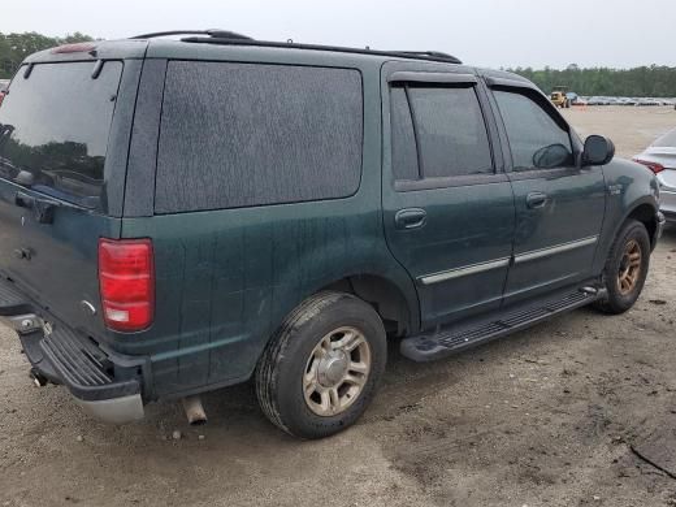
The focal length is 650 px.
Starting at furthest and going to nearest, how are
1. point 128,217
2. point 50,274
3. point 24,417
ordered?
point 24,417 > point 50,274 > point 128,217

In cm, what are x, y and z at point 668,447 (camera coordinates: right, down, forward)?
(173, 101, 337)

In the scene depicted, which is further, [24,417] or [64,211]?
[24,417]

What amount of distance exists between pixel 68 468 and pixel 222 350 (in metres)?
1.03

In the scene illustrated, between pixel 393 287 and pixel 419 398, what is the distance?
84cm

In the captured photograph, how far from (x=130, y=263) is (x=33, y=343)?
1037 millimetres

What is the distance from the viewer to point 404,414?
3.70 metres

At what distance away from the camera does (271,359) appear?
3059 millimetres

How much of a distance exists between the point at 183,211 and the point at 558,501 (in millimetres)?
2086

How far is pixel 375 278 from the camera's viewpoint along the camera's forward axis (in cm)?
342

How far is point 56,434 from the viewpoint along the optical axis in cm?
340

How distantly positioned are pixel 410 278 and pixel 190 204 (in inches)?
52.3

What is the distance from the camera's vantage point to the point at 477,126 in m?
3.86

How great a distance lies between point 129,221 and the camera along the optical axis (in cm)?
249

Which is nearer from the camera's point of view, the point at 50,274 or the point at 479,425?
the point at 50,274

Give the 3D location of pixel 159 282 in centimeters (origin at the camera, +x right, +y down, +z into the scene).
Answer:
(-70, 12, 257)

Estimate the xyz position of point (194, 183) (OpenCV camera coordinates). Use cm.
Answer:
(-58, -28, 264)

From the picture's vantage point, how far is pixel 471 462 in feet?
10.6

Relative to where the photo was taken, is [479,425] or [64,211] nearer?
[64,211]

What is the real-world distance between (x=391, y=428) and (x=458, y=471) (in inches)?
19.7

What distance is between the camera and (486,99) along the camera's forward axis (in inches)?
155

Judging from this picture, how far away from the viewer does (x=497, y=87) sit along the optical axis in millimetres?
4055

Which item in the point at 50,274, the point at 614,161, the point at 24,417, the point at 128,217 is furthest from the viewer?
the point at 614,161
